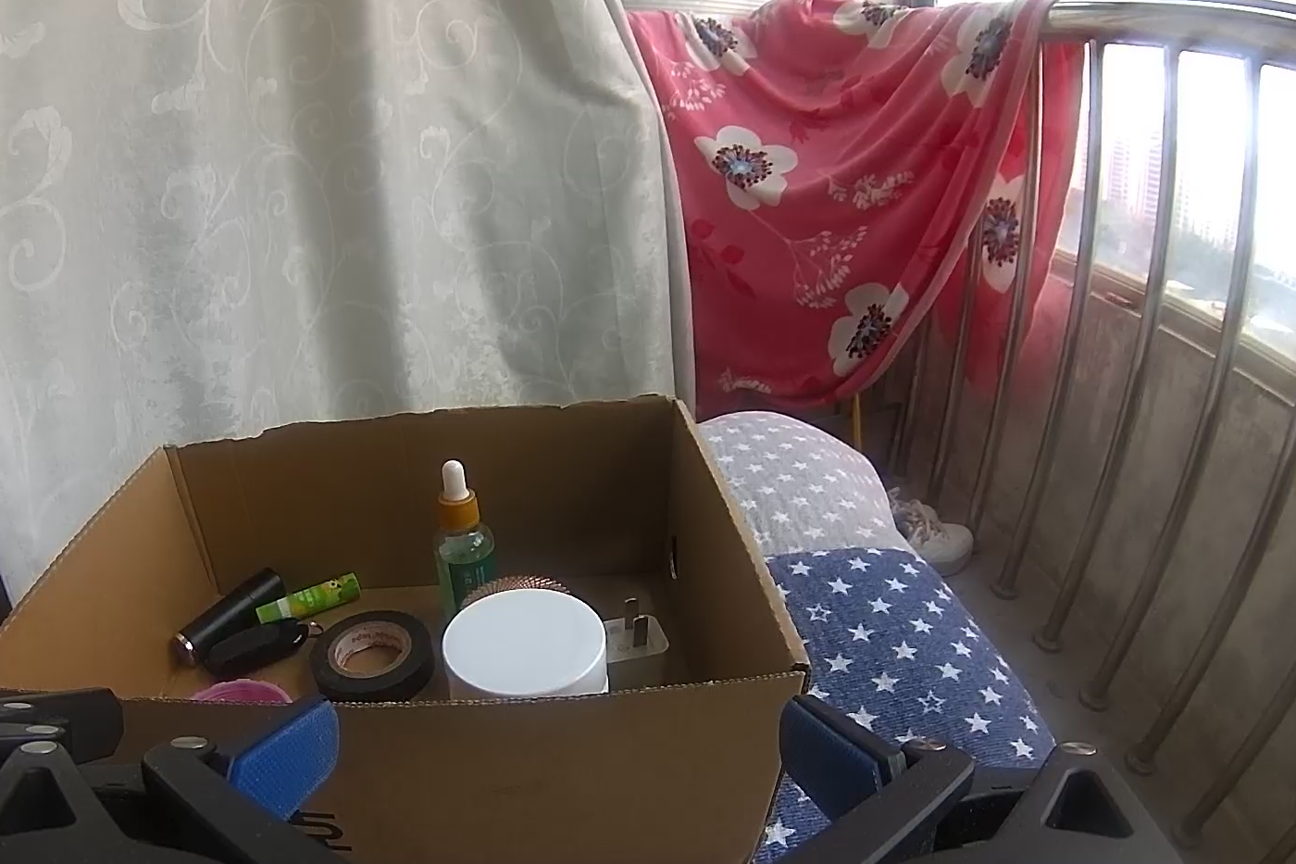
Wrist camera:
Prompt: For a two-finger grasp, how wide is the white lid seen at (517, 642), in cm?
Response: Around 5.0 cm.

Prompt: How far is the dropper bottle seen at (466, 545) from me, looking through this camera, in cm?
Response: Around 35.2 cm.

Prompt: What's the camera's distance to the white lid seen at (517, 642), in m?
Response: Around 0.209 m.

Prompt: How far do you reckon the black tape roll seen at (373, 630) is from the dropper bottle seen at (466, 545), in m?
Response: Around 0.072 m.

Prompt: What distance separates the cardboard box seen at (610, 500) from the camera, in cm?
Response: Around 39.0 cm.

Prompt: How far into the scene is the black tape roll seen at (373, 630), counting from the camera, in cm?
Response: Around 36.5 cm.

